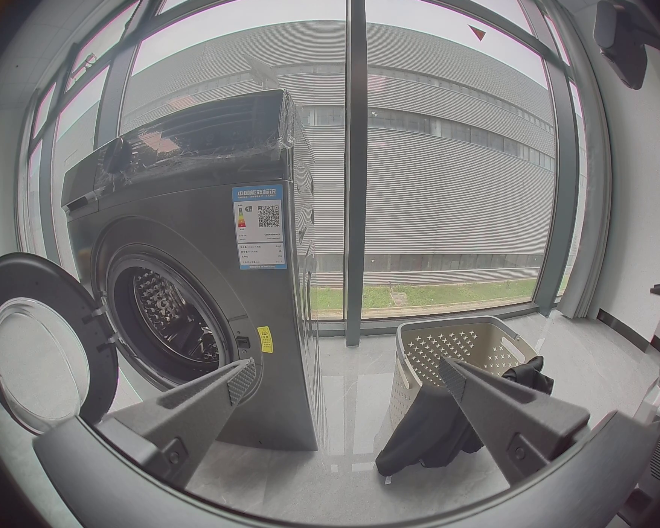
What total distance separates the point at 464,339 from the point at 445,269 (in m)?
0.529

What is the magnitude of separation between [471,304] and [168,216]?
1451 mm

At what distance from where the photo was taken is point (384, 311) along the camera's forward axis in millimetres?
1066

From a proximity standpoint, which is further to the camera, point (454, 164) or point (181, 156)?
point (454, 164)

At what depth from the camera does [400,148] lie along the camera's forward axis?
2.609 feet

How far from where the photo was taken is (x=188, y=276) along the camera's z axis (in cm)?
28.0

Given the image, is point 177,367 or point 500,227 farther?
point 500,227

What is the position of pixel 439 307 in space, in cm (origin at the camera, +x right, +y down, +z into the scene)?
(66.0, 26.4, 106.4)

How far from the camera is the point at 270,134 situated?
20.2 cm

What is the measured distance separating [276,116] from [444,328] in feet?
2.197

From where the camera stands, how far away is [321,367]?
82.0cm

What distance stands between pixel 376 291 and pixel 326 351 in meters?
0.403

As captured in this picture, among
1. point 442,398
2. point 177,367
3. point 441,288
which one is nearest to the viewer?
point 442,398

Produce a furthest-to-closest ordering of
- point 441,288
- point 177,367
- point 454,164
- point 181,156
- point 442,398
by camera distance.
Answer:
point 441,288, point 454,164, point 177,367, point 442,398, point 181,156

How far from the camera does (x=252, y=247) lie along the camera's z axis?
0.254m

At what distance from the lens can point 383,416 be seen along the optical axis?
22.45 inches

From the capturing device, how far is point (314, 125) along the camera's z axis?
0.751m

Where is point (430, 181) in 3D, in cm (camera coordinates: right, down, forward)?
(48.8, -40.6, 84.1)

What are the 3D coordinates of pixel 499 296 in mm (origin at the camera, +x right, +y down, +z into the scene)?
(1154, 226, 1056)

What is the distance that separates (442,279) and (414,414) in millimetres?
861

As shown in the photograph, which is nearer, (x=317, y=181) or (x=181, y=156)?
(x=181, y=156)

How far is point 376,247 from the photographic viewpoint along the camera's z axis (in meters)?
0.949

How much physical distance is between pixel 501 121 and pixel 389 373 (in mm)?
1466
